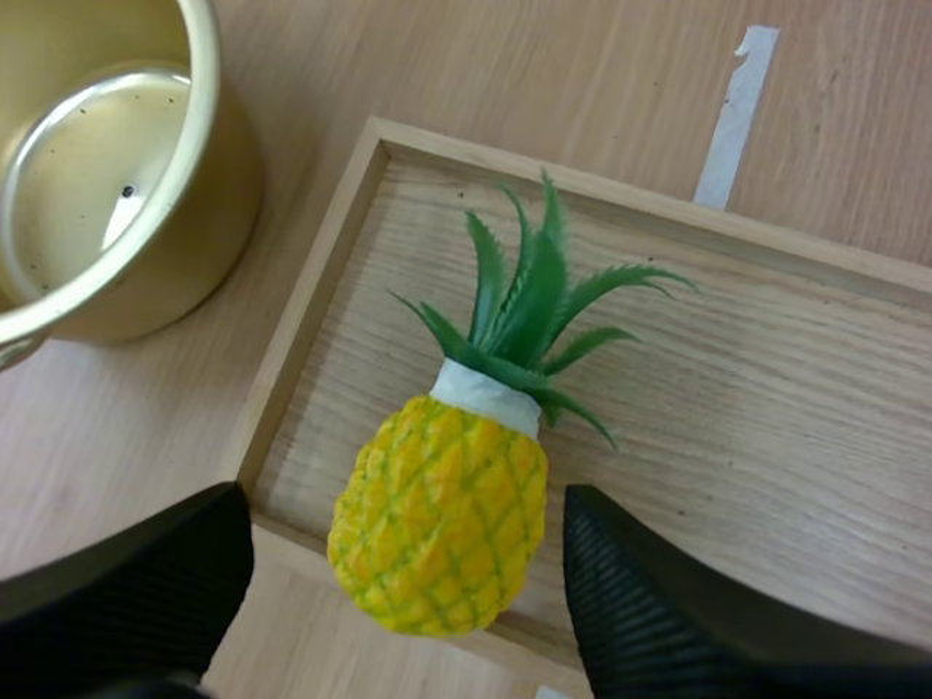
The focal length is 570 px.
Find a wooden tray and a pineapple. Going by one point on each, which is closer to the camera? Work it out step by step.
Wooden tray: at (768, 408), depth ≈ 18.9 cm
Pineapple: at (439, 517), depth ≈ 14.0 cm
Comparison: 14.0 < 18.9
Answer: pineapple
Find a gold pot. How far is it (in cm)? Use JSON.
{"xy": [131, 168], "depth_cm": 25.2}
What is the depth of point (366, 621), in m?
0.203
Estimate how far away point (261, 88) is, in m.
0.255
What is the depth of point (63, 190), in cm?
25.5
